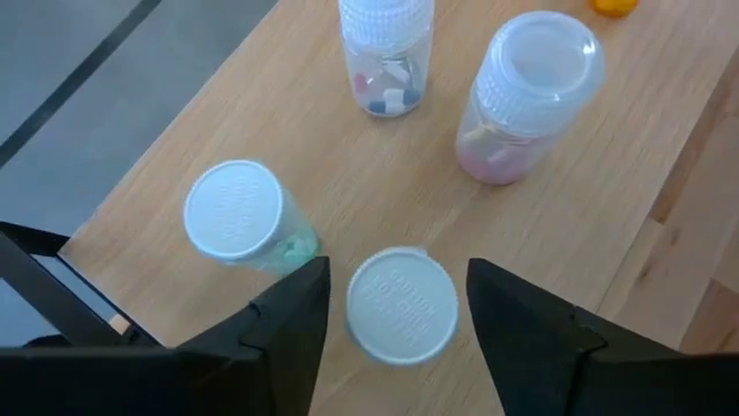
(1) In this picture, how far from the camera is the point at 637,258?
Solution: roughly 11.1 in
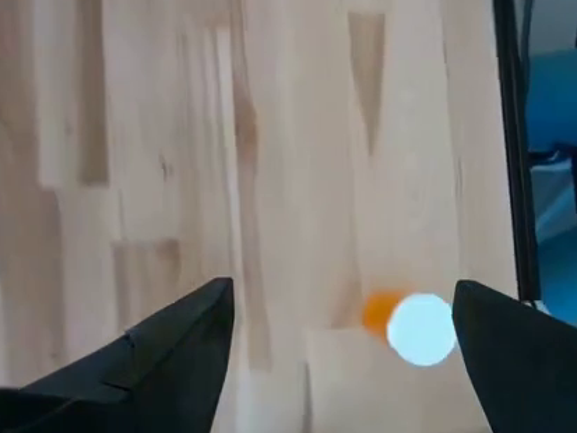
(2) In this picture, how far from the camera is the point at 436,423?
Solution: roughly 14.3 in
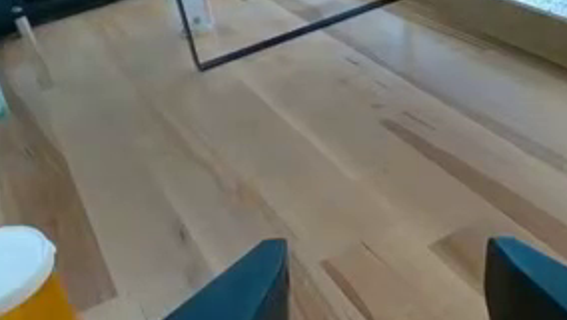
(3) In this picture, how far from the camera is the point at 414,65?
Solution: roughly 18.1 in
